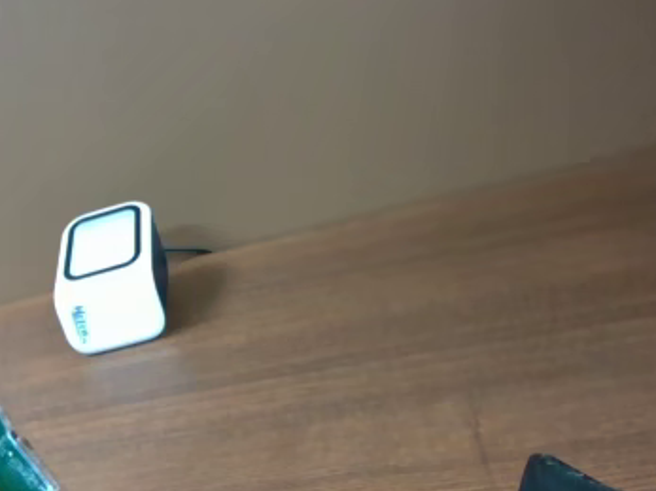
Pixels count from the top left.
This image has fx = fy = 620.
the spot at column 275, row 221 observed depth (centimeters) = 62.3
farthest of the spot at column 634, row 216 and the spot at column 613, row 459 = spot at column 634, row 216
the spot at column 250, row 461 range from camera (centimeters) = 35.6
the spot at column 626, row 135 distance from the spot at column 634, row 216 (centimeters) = 13.2
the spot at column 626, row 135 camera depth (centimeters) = 61.4
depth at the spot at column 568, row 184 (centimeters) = 58.9
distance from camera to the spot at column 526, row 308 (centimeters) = 43.5
